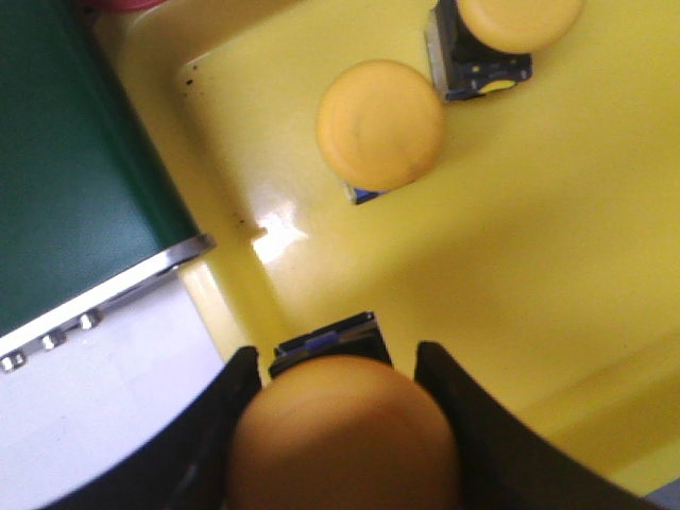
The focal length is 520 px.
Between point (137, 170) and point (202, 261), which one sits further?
point (202, 261)

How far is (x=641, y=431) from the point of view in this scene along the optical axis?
21.1 centimetres

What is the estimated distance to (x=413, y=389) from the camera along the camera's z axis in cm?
8.7

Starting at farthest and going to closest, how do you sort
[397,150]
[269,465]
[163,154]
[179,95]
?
1. [179,95]
2. [163,154]
3. [397,150]
4. [269,465]

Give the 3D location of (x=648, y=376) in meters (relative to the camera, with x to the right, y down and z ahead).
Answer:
(0.136, 0.058, 0.230)

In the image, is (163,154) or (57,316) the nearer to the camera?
(57,316)

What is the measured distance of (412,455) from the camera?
79 mm

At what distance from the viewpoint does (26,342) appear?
0.531ft

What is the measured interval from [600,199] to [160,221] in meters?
0.183

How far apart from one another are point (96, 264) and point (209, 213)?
2.33 inches

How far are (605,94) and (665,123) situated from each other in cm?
2.9

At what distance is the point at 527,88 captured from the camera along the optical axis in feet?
0.752

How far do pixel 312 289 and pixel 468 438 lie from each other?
0.511ft

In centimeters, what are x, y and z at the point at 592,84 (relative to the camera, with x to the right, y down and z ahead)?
(11.1, -6.9, 22.9)

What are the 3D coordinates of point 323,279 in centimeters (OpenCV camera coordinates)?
(-0.6, 1.6, 23.1)

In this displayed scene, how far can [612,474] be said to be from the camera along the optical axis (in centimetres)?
20.0

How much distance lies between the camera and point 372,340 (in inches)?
4.52

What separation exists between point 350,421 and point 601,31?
22.1 cm

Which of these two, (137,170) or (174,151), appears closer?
(137,170)

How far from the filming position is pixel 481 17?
6.03 inches

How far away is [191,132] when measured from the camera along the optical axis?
22.7cm

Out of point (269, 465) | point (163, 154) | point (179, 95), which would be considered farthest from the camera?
point (179, 95)
